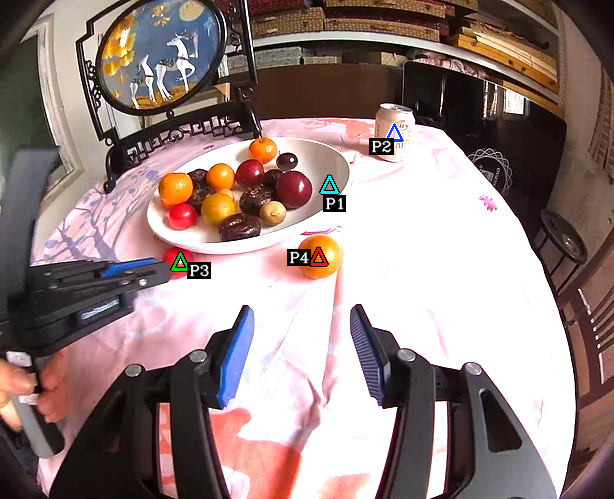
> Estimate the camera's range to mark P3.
About 19.9cm
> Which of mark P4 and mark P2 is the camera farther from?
Mark P2
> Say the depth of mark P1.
About 27.5cm
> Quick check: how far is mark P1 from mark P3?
About 18.7cm
